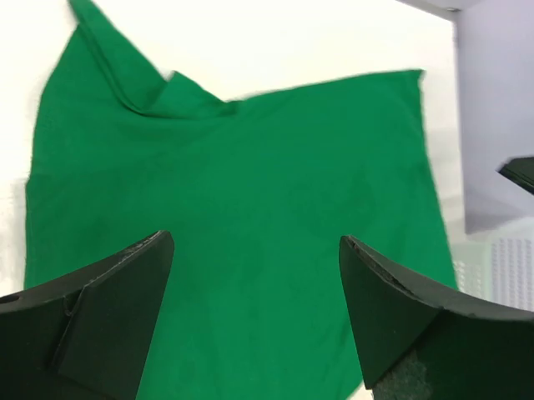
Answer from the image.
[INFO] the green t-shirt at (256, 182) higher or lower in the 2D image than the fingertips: Higher.
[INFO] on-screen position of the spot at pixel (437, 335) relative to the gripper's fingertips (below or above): Below.
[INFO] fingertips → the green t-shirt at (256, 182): 22 cm.
